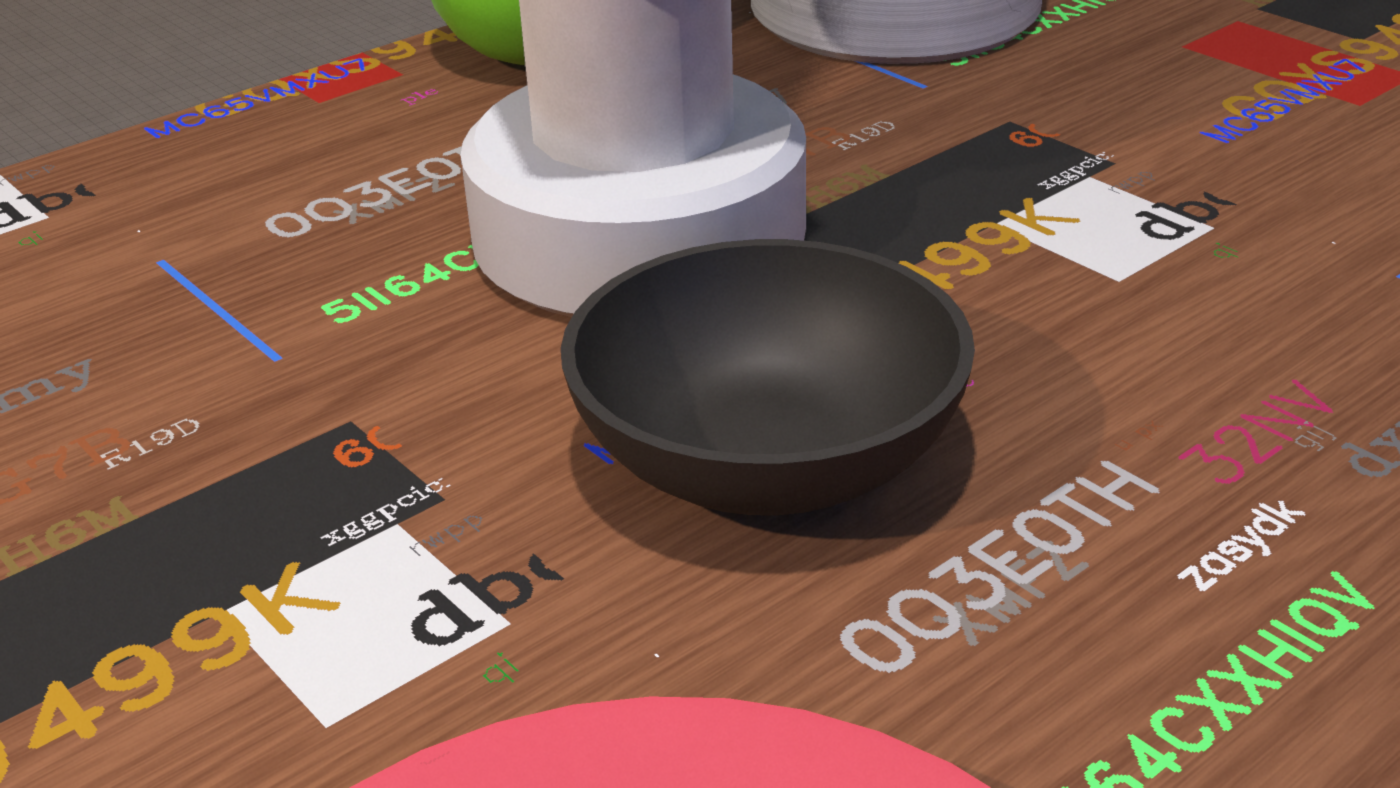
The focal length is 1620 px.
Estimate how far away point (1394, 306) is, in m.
0.41
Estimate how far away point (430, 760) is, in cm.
27.1
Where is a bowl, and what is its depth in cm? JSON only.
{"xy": [767, 372], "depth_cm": 38.4}
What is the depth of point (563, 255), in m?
0.40
